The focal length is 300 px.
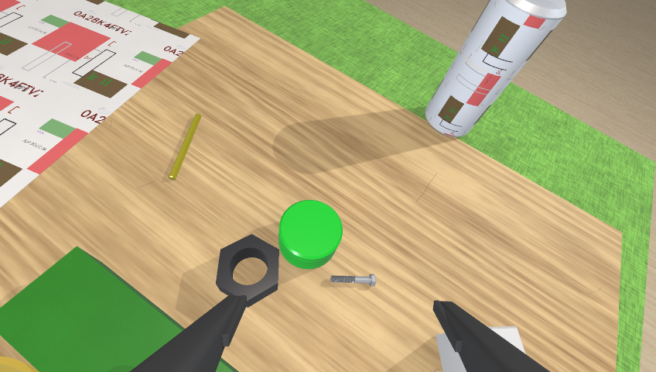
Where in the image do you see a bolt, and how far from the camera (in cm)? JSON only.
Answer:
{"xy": [355, 279], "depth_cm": 21.3}

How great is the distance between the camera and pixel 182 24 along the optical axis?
346 mm

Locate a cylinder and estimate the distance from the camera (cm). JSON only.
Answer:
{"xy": [309, 234], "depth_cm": 20.5}

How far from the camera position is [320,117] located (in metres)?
0.30

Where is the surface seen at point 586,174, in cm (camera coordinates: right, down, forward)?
(28.2, -1.2, 32.2)

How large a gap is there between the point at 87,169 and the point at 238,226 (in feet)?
0.42

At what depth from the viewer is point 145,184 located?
0.23 metres

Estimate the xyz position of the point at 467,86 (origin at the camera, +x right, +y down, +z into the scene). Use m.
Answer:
(0.125, -0.089, 0.264)

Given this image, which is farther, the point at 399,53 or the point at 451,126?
the point at 399,53

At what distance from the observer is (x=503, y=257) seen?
0.820 ft

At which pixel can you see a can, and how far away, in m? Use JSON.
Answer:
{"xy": [490, 60], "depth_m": 0.240}

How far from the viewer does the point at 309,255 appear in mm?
197

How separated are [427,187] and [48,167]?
312 millimetres

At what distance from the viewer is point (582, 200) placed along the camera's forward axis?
30.1 cm

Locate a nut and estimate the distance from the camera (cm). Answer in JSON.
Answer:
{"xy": [241, 253], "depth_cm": 20.3}

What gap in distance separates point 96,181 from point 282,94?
0.18 m

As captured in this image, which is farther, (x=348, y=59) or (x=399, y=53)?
(x=399, y=53)

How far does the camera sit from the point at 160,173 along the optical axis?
0.24 meters

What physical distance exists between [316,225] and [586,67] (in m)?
2.61

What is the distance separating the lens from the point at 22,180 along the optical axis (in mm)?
218

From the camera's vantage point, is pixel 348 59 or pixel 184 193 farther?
pixel 348 59

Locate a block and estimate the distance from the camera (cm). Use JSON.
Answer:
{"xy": [86, 320], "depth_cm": 15.5}
